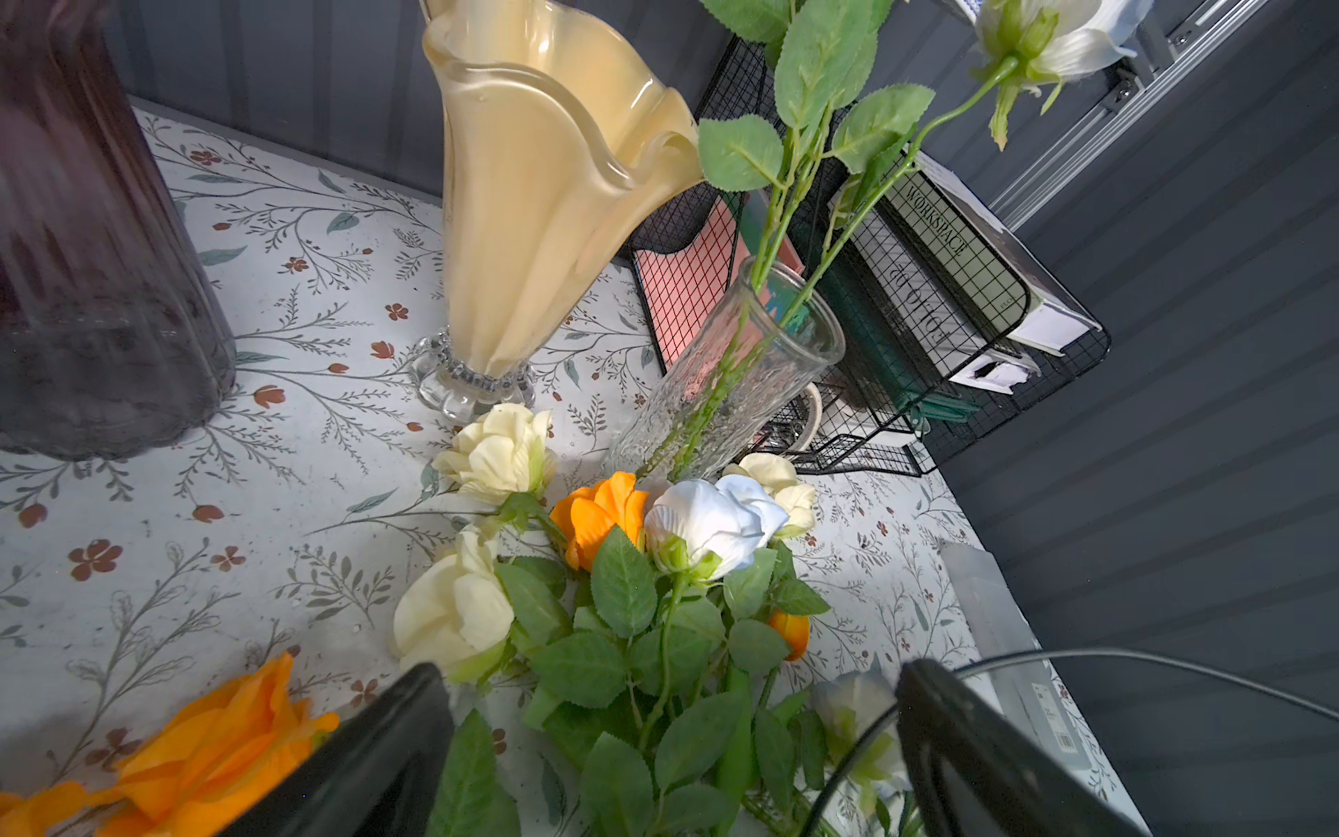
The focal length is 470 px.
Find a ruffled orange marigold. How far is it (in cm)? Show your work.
Pixel: (602, 507)
Opposite edges: (567, 538), (646, 499)
Apparent size = sqrt((646 - 567)**2 + (538 - 499)**2) = 88 px
Real size ~ 5.5 cm
Distance = focal length * real size / apparent size = 470 * 5.5 / 88 = 29.4 cm
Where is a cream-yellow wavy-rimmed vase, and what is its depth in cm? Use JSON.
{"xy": [569, 134], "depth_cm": 18.8}
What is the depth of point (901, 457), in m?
0.643
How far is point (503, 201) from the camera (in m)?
0.220
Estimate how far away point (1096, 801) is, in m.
0.061
